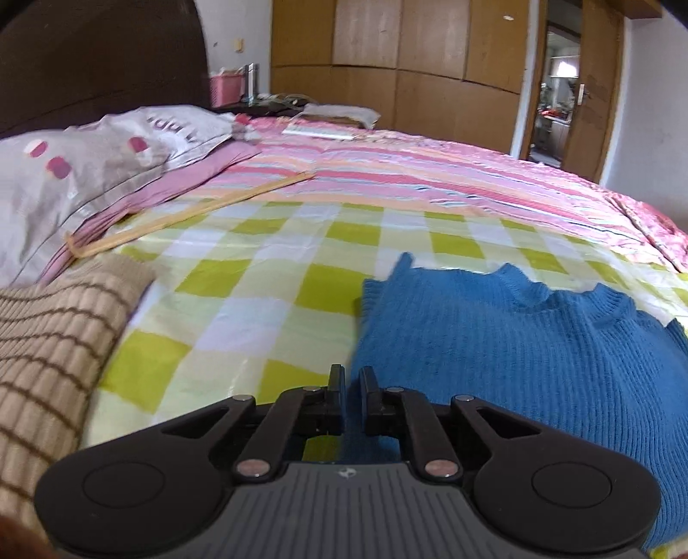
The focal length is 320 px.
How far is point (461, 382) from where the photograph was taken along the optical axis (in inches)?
6.35

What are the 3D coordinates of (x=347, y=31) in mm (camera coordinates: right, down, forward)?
(9, -1701, 1530)

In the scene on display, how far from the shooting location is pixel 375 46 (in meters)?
1.58

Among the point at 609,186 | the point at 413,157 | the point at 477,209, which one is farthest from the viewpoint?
the point at 609,186

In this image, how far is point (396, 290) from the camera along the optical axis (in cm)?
21.6

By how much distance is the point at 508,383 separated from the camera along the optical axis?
16.3 cm

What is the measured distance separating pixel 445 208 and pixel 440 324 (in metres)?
0.30

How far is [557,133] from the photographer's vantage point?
3386 millimetres

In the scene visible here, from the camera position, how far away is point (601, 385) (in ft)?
0.51

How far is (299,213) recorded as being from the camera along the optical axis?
40.0 cm

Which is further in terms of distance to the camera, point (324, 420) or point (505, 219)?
point (505, 219)

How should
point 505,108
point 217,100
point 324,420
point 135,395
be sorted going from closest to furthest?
point 324,420
point 135,395
point 217,100
point 505,108

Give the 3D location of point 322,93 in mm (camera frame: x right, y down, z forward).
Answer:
(-157, -1365, 1834)

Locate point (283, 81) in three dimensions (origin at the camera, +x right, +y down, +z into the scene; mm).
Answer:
(-430, -1486, 1811)

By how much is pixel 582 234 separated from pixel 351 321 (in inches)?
18.98

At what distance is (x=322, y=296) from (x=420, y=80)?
204.8 centimetres

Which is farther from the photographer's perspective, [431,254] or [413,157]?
[413,157]

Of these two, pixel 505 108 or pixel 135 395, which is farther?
pixel 505 108

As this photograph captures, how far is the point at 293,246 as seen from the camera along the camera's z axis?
314mm

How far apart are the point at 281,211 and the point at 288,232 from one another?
81mm

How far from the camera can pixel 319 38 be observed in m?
1.58

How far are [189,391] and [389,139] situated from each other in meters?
0.95

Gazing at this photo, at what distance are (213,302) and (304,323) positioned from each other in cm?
7.7
